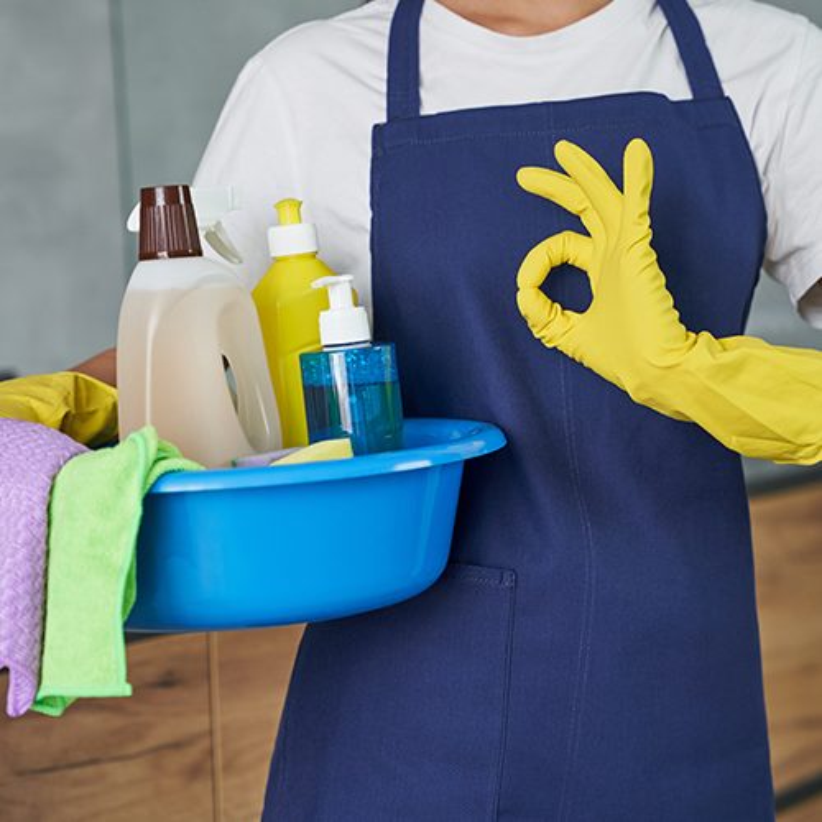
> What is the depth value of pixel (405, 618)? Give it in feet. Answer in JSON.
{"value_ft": 6.1}
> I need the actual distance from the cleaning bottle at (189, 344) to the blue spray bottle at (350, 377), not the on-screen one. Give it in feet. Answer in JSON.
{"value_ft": 0.4}
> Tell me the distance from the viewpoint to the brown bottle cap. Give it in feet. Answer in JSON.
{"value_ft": 5.5}
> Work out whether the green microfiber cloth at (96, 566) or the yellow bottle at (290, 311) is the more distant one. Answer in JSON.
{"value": "yellow bottle"}
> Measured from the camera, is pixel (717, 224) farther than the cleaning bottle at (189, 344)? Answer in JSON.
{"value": true}
